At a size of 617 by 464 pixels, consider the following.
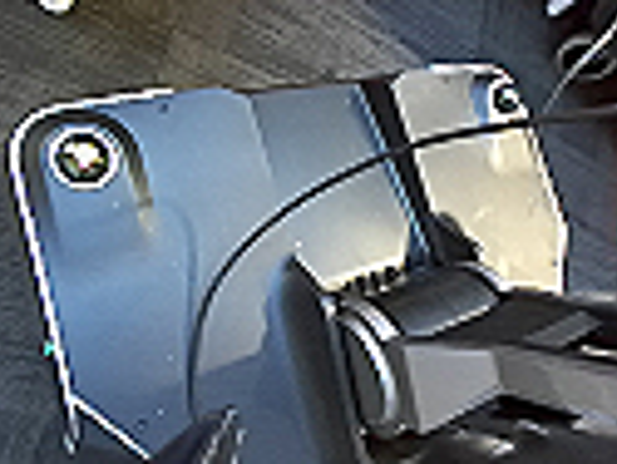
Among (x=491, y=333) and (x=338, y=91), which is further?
(x=338, y=91)

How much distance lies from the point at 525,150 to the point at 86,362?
2.025 feet

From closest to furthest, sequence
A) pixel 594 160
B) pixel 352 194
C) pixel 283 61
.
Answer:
1. pixel 352 194
2. pixel 283 61
3. pixel 594 160

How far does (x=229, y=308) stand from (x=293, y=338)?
2.76 inches

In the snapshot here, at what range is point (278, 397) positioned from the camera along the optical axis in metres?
0.421

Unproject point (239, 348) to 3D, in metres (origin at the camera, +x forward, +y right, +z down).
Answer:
(0.411, -0.065, 0.109)

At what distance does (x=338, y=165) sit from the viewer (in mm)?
539

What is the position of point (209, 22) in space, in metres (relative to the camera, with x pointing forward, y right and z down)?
(0.738, -0.165, -0.349)

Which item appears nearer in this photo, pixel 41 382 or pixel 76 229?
pixel 76 229

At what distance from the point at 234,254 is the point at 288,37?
55.1cm

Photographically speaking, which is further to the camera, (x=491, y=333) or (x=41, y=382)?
(x=41, y=382)

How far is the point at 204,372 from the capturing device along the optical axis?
1.287ft

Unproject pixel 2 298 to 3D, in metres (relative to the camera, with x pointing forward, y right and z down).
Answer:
(0.575, -0.412, 0.090)

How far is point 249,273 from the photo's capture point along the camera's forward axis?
0.428 meters

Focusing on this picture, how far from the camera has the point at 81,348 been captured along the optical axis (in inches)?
13.87

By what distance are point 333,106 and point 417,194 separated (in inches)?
6.05

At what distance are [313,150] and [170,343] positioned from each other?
27.7cm

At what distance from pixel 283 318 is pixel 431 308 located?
140 mm

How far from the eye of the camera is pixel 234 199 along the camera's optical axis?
435 mm

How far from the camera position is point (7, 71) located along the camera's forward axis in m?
0.586

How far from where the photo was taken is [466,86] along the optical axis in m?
0.616

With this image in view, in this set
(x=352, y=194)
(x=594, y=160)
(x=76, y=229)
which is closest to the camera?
(x=76, y=229)

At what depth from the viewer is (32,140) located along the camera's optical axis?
1.186 feet
